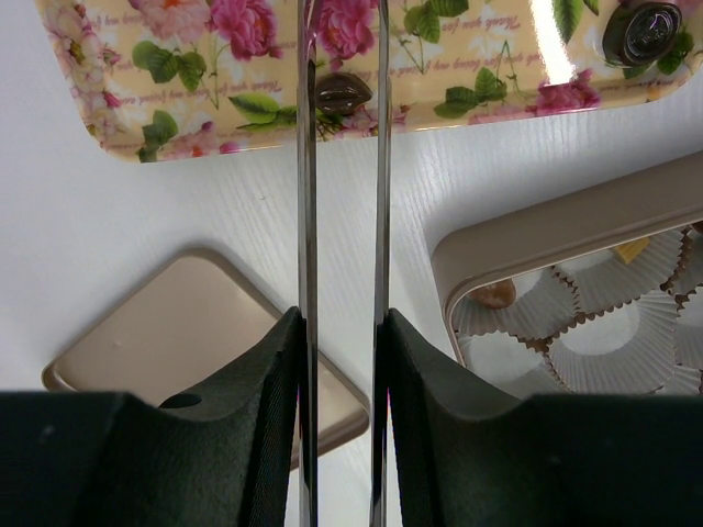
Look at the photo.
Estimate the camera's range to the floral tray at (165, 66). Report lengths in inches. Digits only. 8
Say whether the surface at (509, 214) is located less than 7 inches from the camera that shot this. No.
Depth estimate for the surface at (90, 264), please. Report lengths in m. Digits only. 0.28
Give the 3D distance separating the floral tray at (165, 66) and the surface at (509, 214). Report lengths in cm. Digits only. 20
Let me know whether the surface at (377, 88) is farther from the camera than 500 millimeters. No.
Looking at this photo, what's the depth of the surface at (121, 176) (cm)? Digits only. 25
